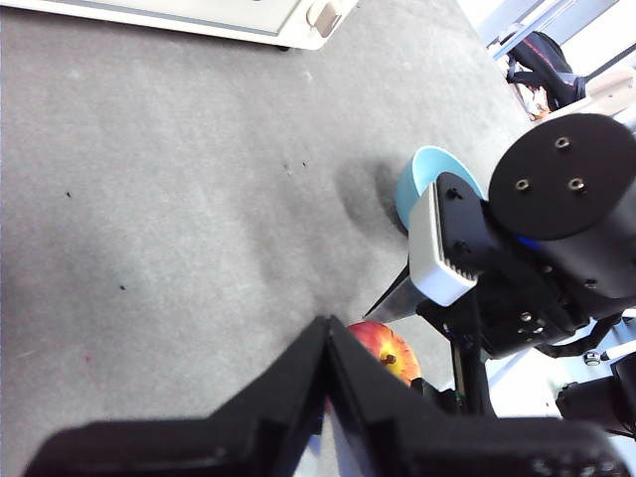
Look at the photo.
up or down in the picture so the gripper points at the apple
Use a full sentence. Going by the hand-eye camera, the hand must shift toward the apple down.
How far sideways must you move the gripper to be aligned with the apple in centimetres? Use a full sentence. For the fingers to line up with the apple, the hand should shift 4.4cm right.
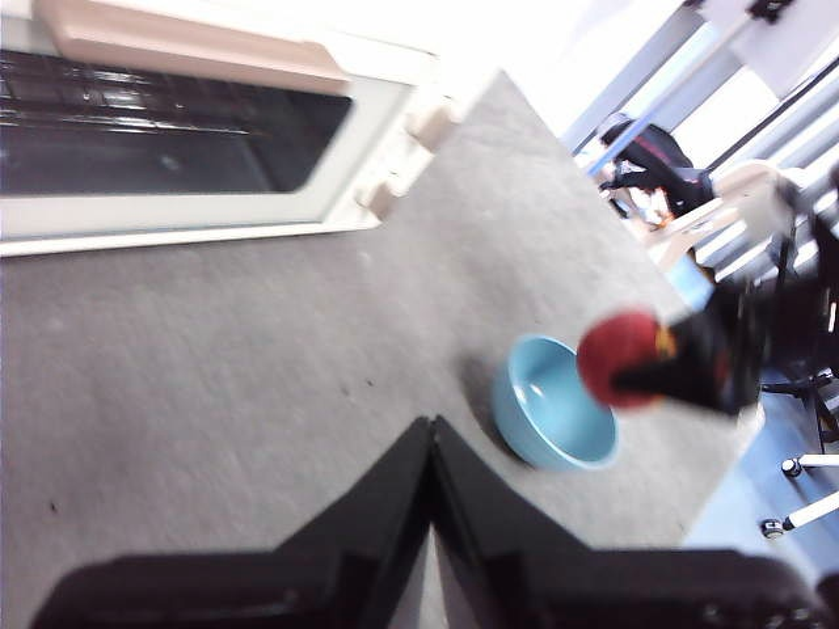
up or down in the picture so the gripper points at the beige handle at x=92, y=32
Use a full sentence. Going by the hand-eye camera, the hand must shift toward the beige handle up.
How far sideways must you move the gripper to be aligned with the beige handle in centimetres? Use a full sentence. For the fingers to line up with the beige handle, the hand should shift 12.5cm left.
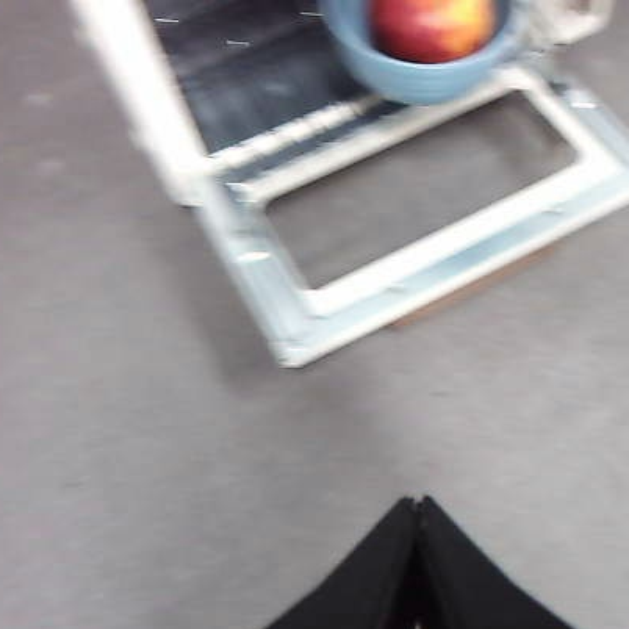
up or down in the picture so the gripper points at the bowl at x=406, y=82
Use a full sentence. Going by the hand-eye camera, the hand must shift toward the bowl up.
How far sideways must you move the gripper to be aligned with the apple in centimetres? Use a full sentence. For the fingers to line up with the apple, the hand should shift 0.3cm left.
